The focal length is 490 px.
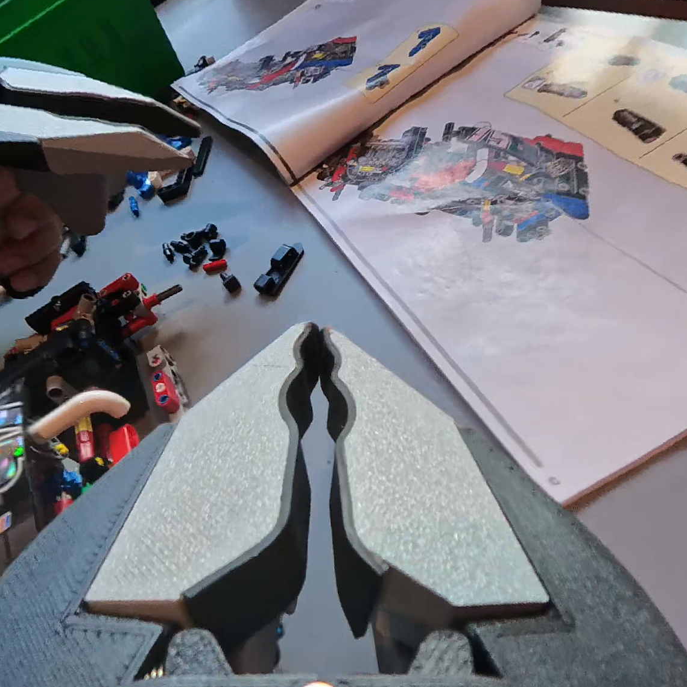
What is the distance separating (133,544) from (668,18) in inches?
14.37

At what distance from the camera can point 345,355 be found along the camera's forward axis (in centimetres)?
12.0

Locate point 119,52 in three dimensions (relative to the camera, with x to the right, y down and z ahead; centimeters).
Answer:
(-21.4, -27.1, 47.2)

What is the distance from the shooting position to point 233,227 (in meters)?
0.319

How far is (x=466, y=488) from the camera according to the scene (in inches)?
3.22

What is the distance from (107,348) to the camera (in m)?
0.227

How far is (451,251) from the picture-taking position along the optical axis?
0.770 ft

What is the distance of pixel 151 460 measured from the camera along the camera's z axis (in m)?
0.084

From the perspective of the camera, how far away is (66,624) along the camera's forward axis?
57 mm

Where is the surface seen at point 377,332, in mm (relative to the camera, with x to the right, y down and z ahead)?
(14, -3, 225)

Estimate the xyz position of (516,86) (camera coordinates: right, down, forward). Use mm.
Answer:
(95, -141, 292)

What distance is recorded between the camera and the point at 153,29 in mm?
472

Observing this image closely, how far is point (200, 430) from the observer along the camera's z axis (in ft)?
0.303
